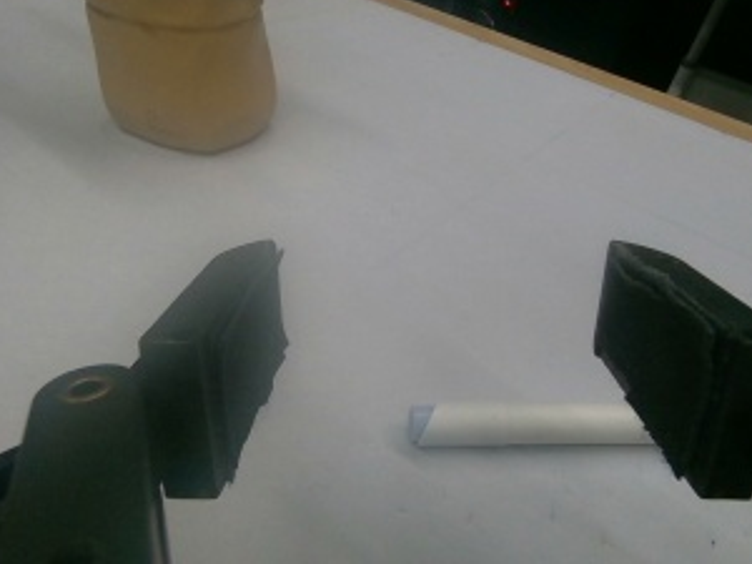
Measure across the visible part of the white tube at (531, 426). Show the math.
Real size ≈ 1.2 cm
Edge pixels: (531, 404), (531, 444)
Size in the image = 444 − 404 = 40 px
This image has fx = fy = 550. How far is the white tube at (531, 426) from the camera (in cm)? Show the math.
Depth = focal length × real size / size in the image = 550 × 1.2 / 40 = 16.5 cm
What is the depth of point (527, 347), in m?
0.197
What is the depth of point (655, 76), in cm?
153.8
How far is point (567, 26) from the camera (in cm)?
170.9
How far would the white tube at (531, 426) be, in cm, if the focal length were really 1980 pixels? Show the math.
Depth = focal length × real size / size in the image = 1980 × 1.2 / 40 = 59.4 cm
